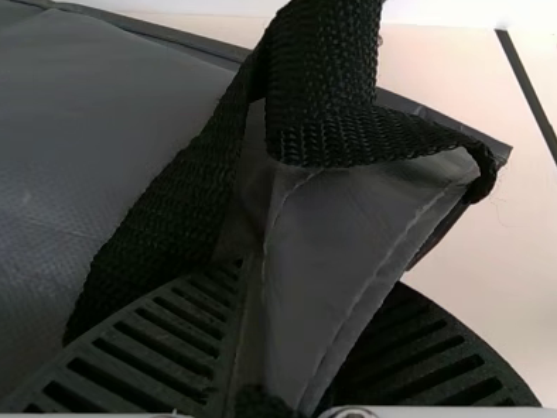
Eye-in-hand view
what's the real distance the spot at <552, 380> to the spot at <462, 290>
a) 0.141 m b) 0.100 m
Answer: b)
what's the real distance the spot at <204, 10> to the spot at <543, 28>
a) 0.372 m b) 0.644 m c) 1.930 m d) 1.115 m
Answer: a)
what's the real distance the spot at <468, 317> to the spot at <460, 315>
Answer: 0.008 m
